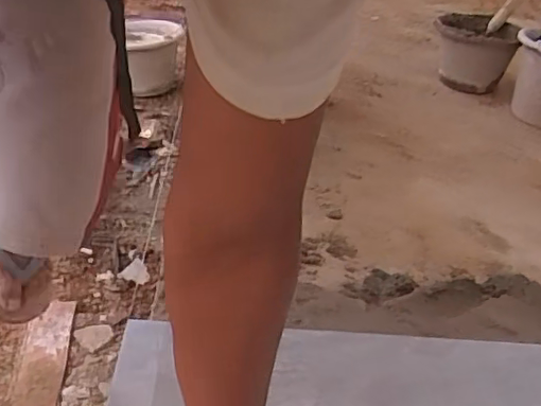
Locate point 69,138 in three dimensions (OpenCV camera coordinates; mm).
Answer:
(-151, -47, 462)

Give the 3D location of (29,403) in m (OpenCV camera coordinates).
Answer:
(-0.357, 0.298, 0.867)

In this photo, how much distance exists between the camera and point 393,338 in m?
0.776

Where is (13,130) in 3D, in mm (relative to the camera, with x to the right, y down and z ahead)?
(-190, -52, 456)

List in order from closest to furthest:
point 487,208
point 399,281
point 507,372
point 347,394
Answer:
point 347,394 < point 507,372 < point 399,281 < point 487,208

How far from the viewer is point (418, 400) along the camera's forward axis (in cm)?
67.1

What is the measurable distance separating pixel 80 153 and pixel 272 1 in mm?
267

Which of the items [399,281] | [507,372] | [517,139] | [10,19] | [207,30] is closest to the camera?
[207,30]

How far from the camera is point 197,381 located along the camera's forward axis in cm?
40.3

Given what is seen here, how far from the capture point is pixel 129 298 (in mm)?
1105

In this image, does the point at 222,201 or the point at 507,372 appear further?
the point at 507,372

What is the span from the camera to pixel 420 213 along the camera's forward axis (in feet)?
3.887

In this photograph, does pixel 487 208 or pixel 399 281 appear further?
pixel 487 208

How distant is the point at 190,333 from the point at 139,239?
2.822 ft

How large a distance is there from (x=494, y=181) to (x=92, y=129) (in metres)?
1.075

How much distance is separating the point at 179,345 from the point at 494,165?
3.871ft

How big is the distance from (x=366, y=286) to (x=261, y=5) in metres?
0.712

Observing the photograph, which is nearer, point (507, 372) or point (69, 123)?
point (69, 123)

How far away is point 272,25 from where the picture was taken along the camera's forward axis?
0.254m

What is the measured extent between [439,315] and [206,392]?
0.506m

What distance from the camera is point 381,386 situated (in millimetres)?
687

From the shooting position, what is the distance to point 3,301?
2.689ft

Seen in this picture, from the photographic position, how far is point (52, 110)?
458 mm
